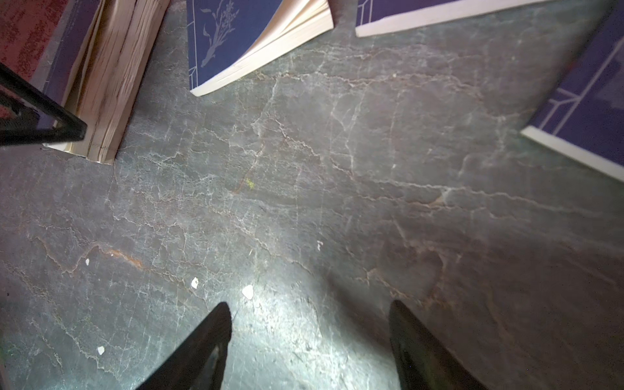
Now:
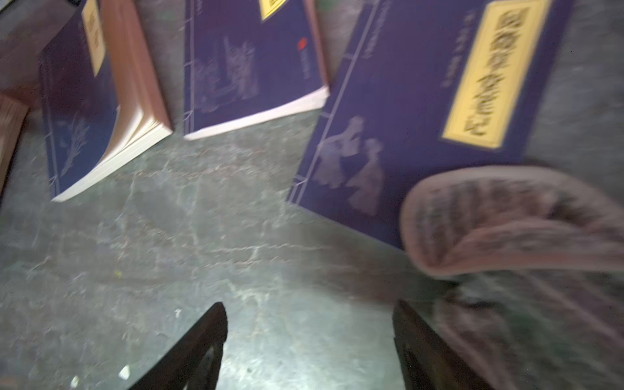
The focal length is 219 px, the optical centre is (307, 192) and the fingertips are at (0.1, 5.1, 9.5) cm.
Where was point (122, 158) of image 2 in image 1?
[271, 52]
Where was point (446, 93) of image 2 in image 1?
out of view
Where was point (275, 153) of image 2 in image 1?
[497, 61]
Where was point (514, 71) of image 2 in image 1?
out of view
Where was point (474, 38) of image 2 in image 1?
out of view
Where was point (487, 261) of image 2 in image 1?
out of view
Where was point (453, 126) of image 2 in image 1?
out of view
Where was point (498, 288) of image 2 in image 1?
out of view
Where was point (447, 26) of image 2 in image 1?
out of view
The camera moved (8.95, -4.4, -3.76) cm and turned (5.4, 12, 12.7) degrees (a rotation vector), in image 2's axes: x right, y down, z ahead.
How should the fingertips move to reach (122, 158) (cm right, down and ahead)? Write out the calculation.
Match in image 1: (271, 52)
Lens distortion: small
With the camera's turn undone = (271, 52) rotated by (-5.4, -12, -12.7) degrees = (196, 87)
Disparity in x = 196 − 122 = 74 px
Pixels from centre = 196 − 307 = -111 px
Depth = (focal length × move right − pixels from centre × move ahead) / disparity = (219 × 8.95 − (-111) × (-3.76)) / 74 = (1960.05 − 417.36) / 74 = 1542.69 / 74 = 20.8 cm
Right of the camera ≈ -17.6 cm
Down from the camera ≈ -3.0 cm
From the fingertips = (right, down, depth) − fingertips = (-17.6, -3.0, 20.8) − (0.1, 5.1, 9.5) = (-17.7, -8.1, 11.3) cm
Is that point where the fingertips would close? no
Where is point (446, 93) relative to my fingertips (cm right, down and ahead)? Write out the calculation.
Match in image 1: out of view, so can't triangulate
Estimated depth ≈ 15.6 cm
Right of the camera ≈ 9.9 cm
Down from the camera ≈ -6.6 cm
From the fingertips = (right, down, depth) − fingertips = (9.9, -6.6, 15.6) − (0.1, 5.1, 9.5) = (9.8, -11.7, 6.1) cm
Is that point where the fingertips would close? no
